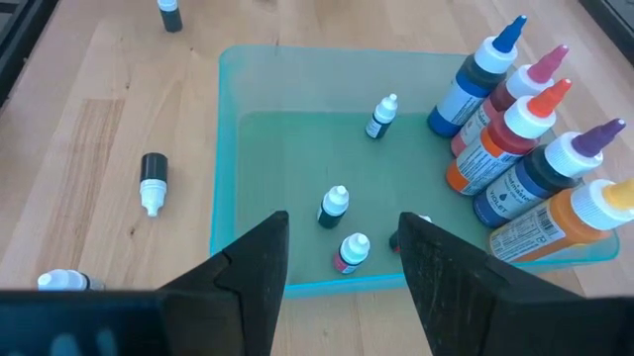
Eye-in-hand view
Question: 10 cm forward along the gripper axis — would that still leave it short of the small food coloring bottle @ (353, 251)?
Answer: no

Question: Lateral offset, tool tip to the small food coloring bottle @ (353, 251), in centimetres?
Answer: right by 1.3 cm

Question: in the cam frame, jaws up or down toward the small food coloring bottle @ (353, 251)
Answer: down

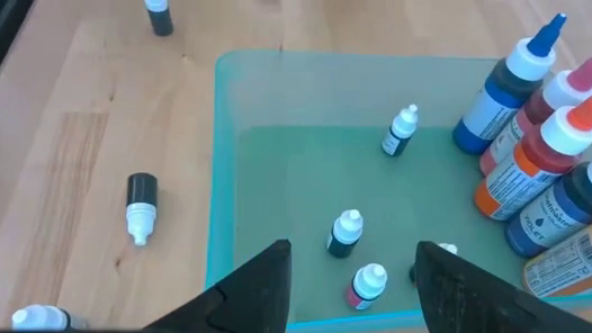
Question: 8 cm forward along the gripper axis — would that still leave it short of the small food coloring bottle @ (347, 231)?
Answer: yes

